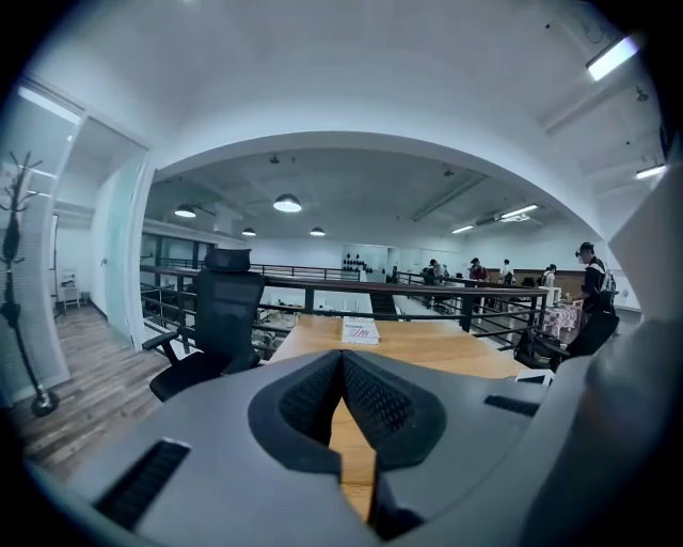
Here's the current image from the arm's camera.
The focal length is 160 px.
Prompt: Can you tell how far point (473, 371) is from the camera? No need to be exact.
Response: 430 mm

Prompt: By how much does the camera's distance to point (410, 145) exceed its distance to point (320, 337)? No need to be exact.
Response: 463 mm

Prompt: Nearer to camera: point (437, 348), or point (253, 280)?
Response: point (437, 348)

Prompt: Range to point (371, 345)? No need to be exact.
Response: 663 mm

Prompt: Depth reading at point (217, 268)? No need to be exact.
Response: 920 mm

